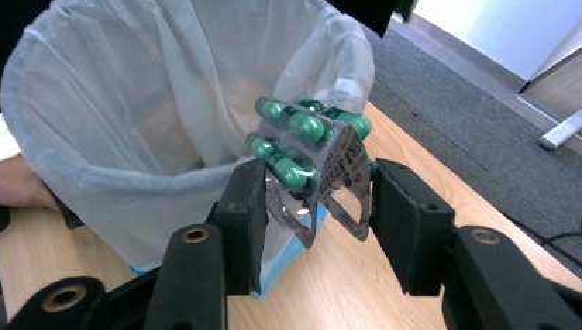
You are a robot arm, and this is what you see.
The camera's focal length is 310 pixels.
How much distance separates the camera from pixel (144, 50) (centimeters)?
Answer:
roughly 29.8 cm
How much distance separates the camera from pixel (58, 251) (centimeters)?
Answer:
roughly 40.3 cm
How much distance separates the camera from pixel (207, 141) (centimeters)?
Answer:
roughly 40.2 cm
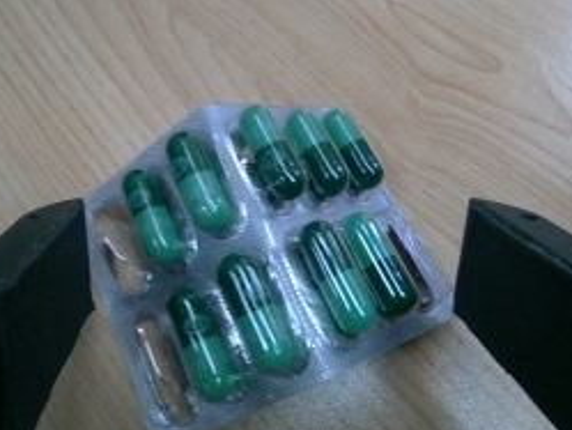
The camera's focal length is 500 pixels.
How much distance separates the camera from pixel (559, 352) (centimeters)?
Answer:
roughly 7.3 cm
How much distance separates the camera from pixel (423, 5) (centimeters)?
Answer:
roughly 14.8 cm
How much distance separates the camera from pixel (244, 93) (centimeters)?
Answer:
roughly 13.0 cm
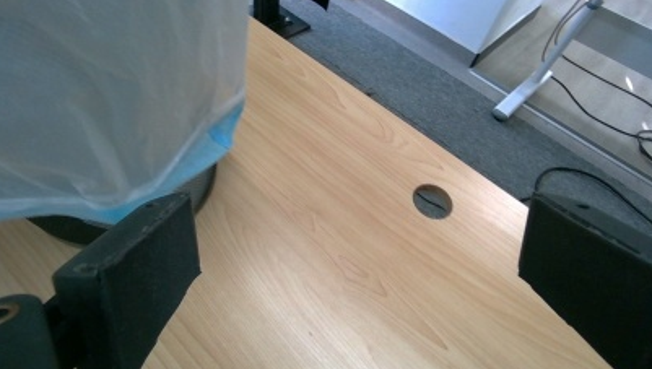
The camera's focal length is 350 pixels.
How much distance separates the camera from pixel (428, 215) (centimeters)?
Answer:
roughly 41.6 cm
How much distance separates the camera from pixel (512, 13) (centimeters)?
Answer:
roughly 163.4 cm
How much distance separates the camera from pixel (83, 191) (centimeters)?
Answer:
roughly 20.3 cm
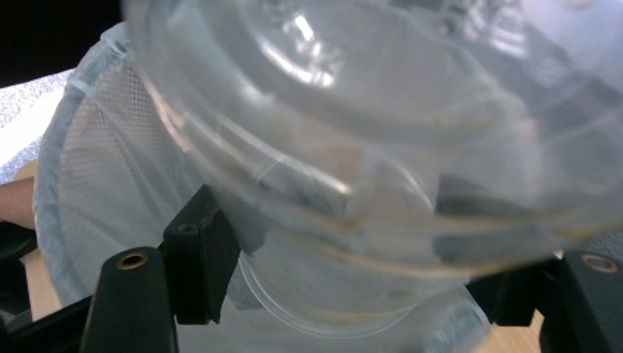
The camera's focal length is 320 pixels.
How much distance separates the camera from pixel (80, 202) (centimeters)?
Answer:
roughly 14.9 cm
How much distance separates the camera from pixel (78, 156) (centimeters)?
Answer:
roughly 15.5 cm
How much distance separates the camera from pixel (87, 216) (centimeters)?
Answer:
roughly 15.0 cm
